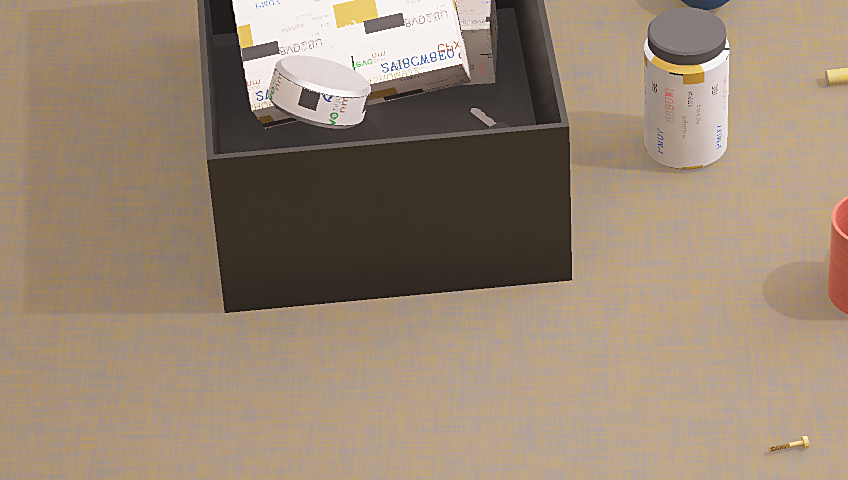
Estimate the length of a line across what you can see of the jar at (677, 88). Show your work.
Actual size: about 7.3 cm
Edges: (644, 88), (727, 88)
Apparent size = 727 - 644 = 83 px
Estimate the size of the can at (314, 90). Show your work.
Actual size: about 8.3 cm
Edges: (272, 78), (366, 105)
Apparent size = sqrt((366 - 272)^2 + (105 - 78)^2) = 98 px
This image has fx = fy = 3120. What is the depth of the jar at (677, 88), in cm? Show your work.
Distance from the camera = focal length * actual size / apparent size = 3120 * 7.3 / 83 = 274.4 cm
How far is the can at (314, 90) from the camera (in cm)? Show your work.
Distance from the camera = focal length * actual size / apparent size = 3120 * 8.3 / 98 = 264.2 cm
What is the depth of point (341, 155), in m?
2.577
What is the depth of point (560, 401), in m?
2.577
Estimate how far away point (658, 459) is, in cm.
252.0
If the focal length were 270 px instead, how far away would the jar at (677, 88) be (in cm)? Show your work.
Distance from the camera = focal length * actual size / apparent size = 270 * 7.3 / 83 = 23.7 cm
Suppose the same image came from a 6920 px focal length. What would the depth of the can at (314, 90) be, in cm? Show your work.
Distance from the camera = focal length * actual size / apparent size = 6920 * 8.3 / 98 = 586.1 cm
